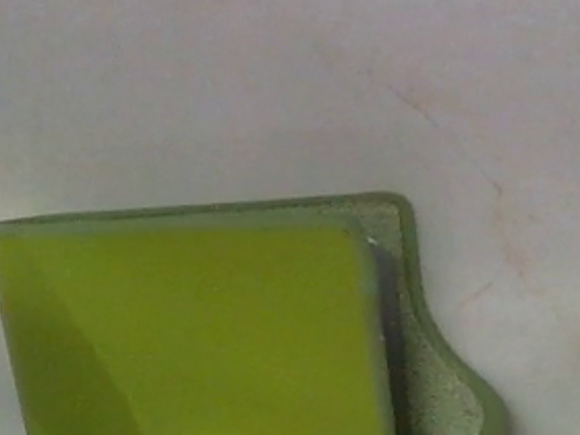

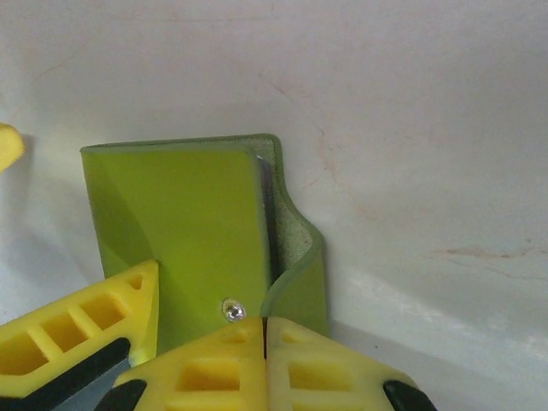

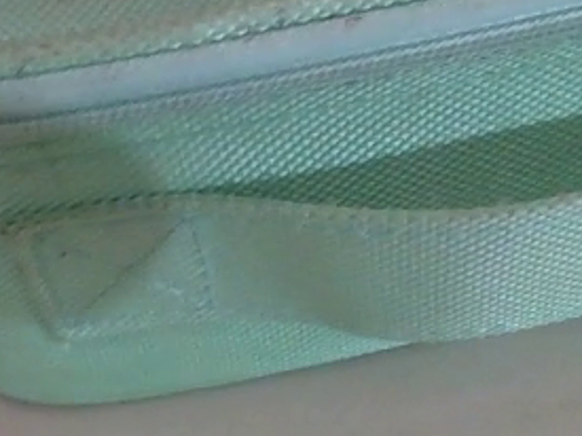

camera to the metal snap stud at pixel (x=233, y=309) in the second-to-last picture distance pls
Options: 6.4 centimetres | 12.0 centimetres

12.0 centimetres

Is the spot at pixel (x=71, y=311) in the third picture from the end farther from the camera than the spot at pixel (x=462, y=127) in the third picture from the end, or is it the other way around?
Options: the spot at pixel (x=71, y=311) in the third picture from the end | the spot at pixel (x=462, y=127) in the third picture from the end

the spot at pixel (x=71, y=311) in the third picture from the end

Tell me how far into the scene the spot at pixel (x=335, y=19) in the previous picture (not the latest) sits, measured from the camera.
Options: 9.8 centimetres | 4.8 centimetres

9.8 centimetres

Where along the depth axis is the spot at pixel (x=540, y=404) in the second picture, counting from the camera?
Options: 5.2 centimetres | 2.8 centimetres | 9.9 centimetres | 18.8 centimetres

9.9 centimetres

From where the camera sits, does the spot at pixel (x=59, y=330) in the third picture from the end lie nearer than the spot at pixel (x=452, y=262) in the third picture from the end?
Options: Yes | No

No

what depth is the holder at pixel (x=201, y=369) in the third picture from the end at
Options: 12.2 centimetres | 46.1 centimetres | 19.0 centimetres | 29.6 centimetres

12.2 centimetres

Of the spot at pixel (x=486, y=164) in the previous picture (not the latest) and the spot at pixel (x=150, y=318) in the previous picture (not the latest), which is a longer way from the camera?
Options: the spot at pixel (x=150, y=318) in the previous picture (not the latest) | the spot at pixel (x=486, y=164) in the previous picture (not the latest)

the spot at pixel (x=150, y=318) in the previous picture (not the latest)

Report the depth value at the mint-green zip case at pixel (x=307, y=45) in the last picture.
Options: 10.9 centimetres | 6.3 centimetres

10.9 centimetres

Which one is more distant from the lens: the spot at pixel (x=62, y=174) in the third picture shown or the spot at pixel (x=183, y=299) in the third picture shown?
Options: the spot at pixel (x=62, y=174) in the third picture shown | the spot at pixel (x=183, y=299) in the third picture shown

the spot at pixel (x=183, y=299) in the third picture shown

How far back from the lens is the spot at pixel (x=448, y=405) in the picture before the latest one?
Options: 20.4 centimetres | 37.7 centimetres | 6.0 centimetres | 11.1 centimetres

11.1 centimetres

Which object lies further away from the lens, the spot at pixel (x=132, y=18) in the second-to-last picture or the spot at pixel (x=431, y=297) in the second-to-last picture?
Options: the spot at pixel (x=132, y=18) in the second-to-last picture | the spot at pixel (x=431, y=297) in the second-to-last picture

the spot at pixel (x=132, y=18) in the second-to-last picture

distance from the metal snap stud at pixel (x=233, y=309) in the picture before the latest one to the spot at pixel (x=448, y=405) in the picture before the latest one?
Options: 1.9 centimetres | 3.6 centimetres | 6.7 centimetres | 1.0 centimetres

6.7 centimetres

